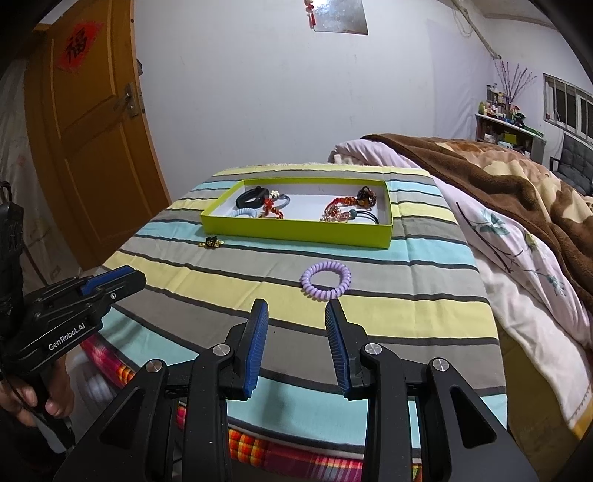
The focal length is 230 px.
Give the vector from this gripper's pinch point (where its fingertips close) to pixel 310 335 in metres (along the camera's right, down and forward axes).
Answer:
(0.013, 0.039, 0.061)

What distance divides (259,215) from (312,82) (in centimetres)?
127.2

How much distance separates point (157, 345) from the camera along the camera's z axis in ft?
0.611

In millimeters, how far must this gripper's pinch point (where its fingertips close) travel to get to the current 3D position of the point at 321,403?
79

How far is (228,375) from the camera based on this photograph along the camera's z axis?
69 mm

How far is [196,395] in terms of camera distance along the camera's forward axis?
0.179 feet

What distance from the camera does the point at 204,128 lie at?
1.192m

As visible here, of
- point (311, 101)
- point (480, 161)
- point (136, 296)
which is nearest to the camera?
point (136, 296)

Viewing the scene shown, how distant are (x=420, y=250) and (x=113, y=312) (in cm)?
40.8

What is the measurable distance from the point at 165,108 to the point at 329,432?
1591mm

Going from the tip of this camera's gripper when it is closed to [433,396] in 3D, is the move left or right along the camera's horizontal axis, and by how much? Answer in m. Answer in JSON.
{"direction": "right", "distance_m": 0.045}

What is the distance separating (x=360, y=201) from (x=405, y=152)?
0.448m

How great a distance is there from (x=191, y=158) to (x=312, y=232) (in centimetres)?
133.5

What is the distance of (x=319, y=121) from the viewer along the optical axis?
4.306ft

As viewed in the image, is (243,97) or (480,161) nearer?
(480,161)

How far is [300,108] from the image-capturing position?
124.1 centimetres

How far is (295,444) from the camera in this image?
4.38 inches

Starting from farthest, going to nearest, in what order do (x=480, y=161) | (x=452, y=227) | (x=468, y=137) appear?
1. (x=468, y=137)
2. (x=480, y=161)
3. (x=452, y=227)

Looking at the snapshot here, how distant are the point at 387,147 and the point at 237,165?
100.9 cm

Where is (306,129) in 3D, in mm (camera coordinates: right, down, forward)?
(74, -771, 1331)

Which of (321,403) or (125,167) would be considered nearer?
(321,403)

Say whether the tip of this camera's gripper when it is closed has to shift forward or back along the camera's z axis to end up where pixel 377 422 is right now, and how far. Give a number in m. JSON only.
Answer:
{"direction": "back", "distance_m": 0.084}

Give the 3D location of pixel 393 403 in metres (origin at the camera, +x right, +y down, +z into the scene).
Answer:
(0.029, 0.045, 0.051)

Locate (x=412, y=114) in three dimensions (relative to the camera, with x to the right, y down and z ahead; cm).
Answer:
(91.1, -104.4, 137.2)

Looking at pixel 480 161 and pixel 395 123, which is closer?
pixel 480 161

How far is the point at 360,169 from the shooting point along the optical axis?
0.506 meters

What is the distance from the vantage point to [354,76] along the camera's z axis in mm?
1152
